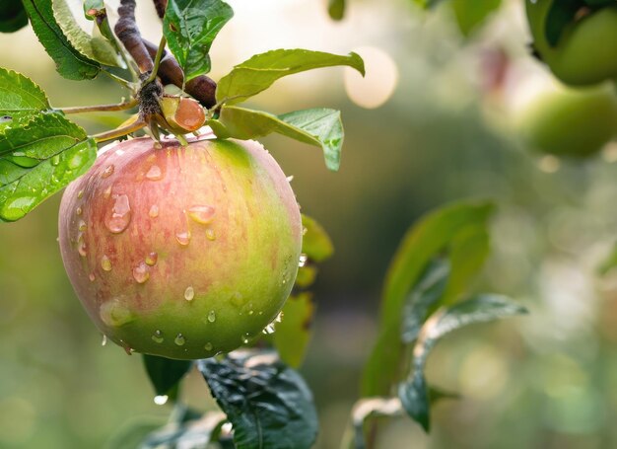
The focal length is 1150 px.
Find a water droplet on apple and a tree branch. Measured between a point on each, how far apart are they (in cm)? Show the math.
Water droplet on apple: at (119, 215), depth ≈ 32.8 cm
Tree branch: at (177, 77), depth ≈ 34.9 cm
Gap in the image plane ≈ 4.5 cm
Depth gap = 34.9 − 32.8 = 2.1 cm
Straight-line distance = √(gap in the image plane² + depth gap²) = √(4.5² + 2.1²) = 5.0 cm
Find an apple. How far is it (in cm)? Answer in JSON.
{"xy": [181, 245], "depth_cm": 32.6}
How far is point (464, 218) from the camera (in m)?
0.52
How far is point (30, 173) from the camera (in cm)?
32.0
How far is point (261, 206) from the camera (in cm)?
33.6
